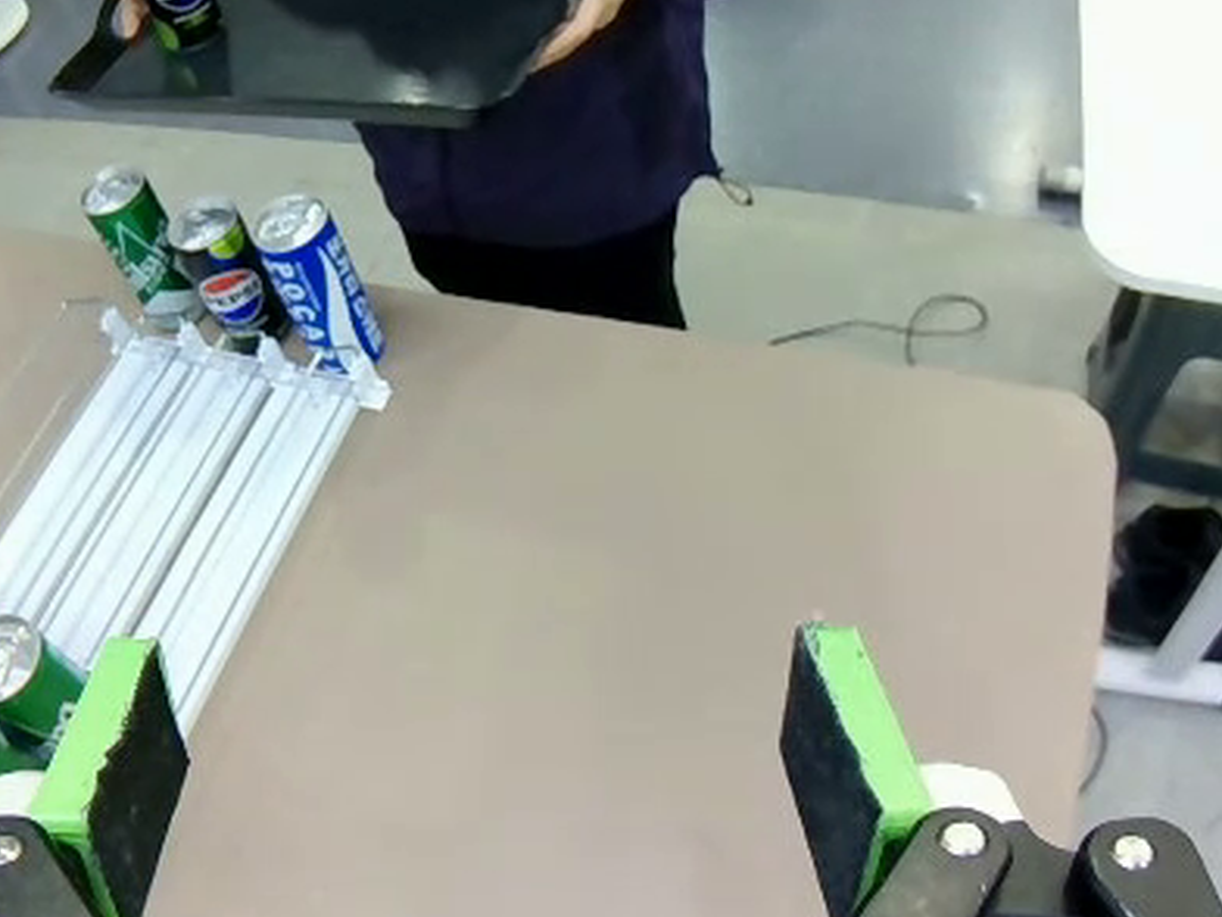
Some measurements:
[request] If the blue can located at column 307, row 263 shifted slightly left in the frame, would the horizontal distance between the blue can located at column 307, row 263 and the green can located at column 120, row 201 shrink?
Options: no | yes
[reply] yes
[request] Suppose an object were set at the exact midpoint of the green can located at column 120, row 201 and the blue can located at column 307, row 263. Would it show up left of the green can located at column 120, row 201 in the image?
Options: no | yes
[reply] no
